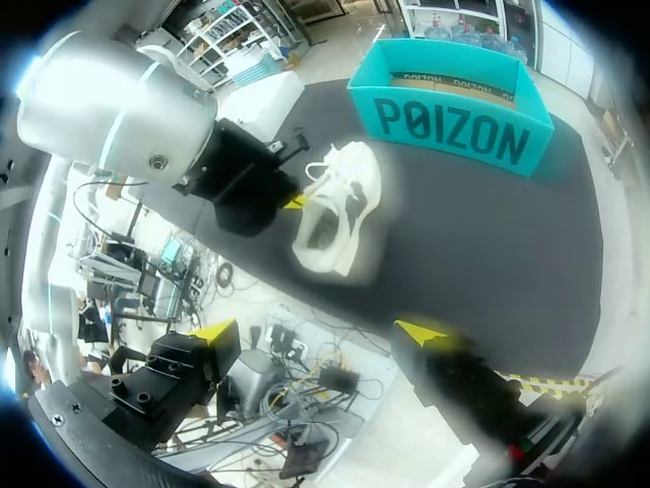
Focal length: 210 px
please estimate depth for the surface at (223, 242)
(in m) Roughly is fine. Close to 0.58 m.
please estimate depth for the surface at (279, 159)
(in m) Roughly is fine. Close to 0.23 m.
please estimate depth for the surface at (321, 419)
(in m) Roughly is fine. Close to 0.73 m.
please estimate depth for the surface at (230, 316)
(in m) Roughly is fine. Close to 1.49 m.
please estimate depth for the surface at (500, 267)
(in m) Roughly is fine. Close to 0.27 m.
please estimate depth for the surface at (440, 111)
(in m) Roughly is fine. Close to 0.28 m.
